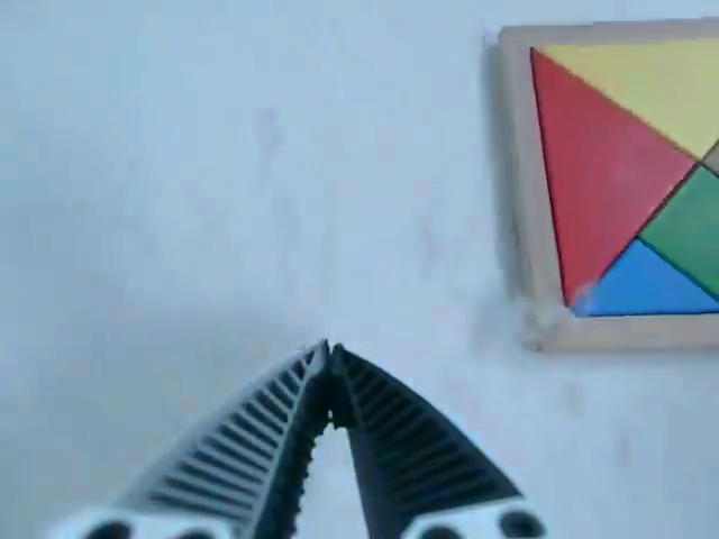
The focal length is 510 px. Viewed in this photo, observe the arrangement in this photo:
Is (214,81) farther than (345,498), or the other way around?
(214,81)

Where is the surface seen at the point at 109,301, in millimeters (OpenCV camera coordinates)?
(-87, 11, 177)

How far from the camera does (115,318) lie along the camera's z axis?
0.573ft

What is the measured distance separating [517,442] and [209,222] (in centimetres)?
12.6

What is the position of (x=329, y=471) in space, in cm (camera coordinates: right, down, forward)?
(-0.9, 6.2, 15.7)

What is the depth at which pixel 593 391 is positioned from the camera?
159 millimetres

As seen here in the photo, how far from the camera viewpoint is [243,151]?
189mm

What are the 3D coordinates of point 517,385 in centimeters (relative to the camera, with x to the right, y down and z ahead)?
(5.0, 3.6, 16.1)

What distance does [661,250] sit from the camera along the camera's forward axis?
0.527ft

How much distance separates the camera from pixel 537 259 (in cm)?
16.3

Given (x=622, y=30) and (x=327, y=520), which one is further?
(x=622, y=30)

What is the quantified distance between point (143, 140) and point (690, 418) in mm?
209

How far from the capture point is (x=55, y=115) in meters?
0.198

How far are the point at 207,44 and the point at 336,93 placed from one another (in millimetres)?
57

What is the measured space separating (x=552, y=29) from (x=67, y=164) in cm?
18.9

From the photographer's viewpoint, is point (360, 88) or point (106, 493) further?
point (360, 88)

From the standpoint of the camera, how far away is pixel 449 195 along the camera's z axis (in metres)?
0.180

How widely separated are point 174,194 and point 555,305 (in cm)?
13.7

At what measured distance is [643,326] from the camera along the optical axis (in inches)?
6.36

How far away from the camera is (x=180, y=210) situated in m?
0.184

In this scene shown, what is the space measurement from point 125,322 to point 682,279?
18.2cm
